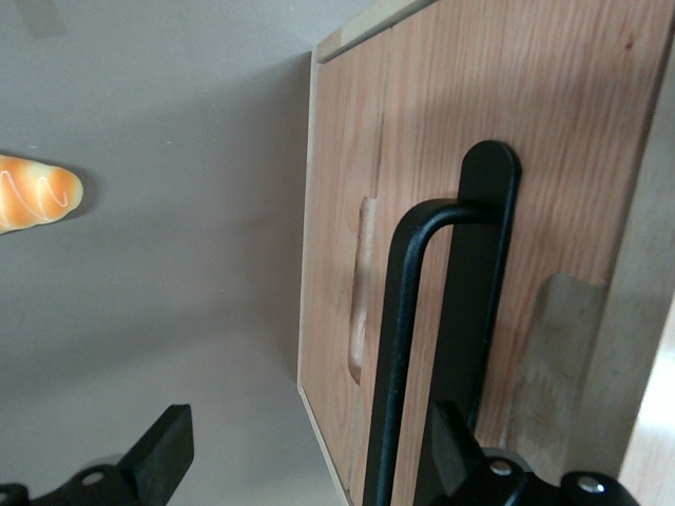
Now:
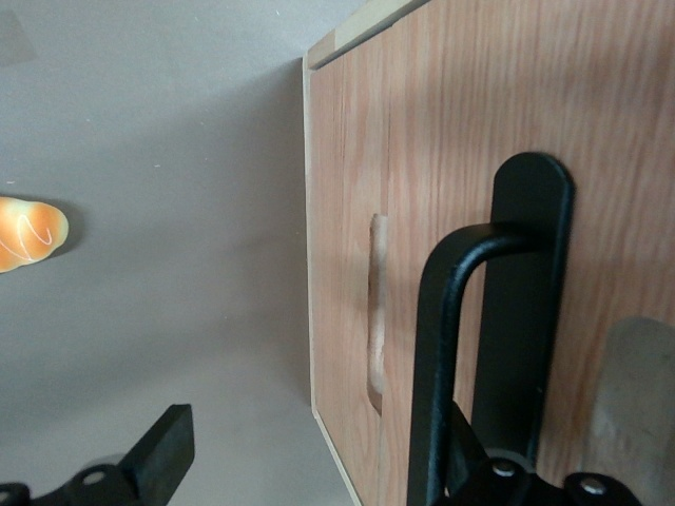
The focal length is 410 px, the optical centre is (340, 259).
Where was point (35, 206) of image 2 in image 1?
[54, 170]
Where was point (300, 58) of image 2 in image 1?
[309, 52]
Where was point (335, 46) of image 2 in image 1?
[341, 43]
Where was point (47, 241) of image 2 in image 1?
[63, 204]
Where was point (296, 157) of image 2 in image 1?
[299, 145]
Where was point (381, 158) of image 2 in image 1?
[374, 146]
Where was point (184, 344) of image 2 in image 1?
[181, 312]
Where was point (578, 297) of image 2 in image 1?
[518, 262]
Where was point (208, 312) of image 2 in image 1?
[206, 284]
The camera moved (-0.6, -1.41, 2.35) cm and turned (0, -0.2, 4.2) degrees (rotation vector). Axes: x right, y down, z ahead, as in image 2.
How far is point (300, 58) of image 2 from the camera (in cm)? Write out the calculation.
In image 1: (309, 52)
Lens distortion: small
Corrected for the turn = (309, 52) rotated by (0, 0.2, -4.2) degrees = (295, 55)
Disparity in x = 295 - 300 = -5 px, too small to triangulate
Depth ≈ 33.2 cm
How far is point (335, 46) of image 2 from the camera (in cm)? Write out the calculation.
In image 1: (341, 43)
Lens distortion: small
Corrected for the turn = (341, 43) rotated by (0, 0.2, -4.2) degrees = (327, 43)
Disparity in x = 327 - 335 = -8 px, too small to triangulate
Depth ≈ 25.9 cm
